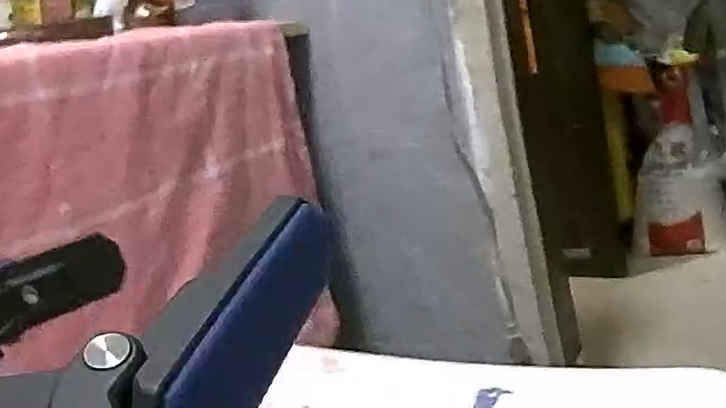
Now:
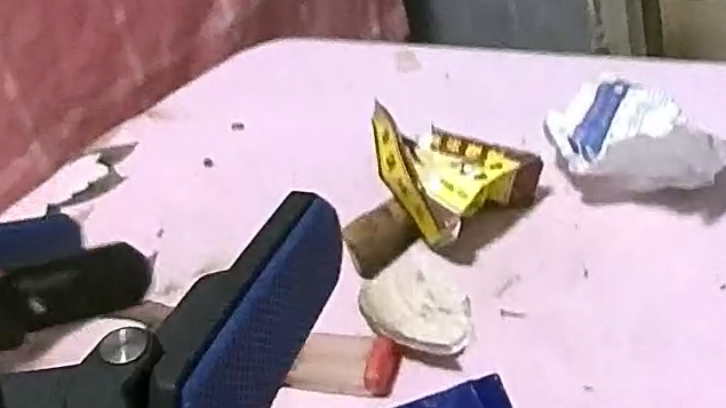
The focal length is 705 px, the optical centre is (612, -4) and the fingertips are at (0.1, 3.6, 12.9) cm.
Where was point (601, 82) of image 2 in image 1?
[481, 388]
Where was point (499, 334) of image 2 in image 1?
out of view
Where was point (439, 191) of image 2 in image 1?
out of view
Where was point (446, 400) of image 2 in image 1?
out of view
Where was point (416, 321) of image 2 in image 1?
out of view
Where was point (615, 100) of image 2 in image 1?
[490, 402]
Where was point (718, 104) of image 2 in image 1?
[571, 402]
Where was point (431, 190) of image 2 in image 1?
out of view
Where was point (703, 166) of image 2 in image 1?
out of view
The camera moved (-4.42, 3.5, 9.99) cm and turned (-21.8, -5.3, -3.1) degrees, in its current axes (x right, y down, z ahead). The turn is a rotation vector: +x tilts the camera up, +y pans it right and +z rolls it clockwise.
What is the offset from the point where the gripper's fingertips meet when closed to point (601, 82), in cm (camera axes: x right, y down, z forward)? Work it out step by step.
Match in image 1: (481, 388)
Lens distortion: too large to triangulate
Estimated depth ≈ 32.9 cm
Right of the camera = (x - centre x) * depth / focal length = (601 - 612) * 32.9 / 705 = -0.5 cm
Down from the camera = (y - centre y) * depth / focal length = (82 - (-4)) * 32.9 / 705 = 4.0 cm
From the fingertips = (right, down, depth) - fingertips = (-0.5, 4.0, 32.9) - (0.1, 3.6, 12.9) = (-0.6, 0.4, 20.0) cm
If I closed now, would that point be between the fingertips? no
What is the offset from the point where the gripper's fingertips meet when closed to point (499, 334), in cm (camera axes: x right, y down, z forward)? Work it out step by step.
Match in image 1: out of view, so can't triangulate
Estimated depth ≈ 20.9 cm
Right of the camera ≈ -3.7 cm
Down from the camera ≈ 11.0 cm
From the fingertips = (right, down, depth) - fingertips = (-3.7, 11.0, 20.9) - (0.1, 3.6, 12.9) = (-3.8, 7.4, 8.0) cm
If I closed now, would that point be between the fingertips? no
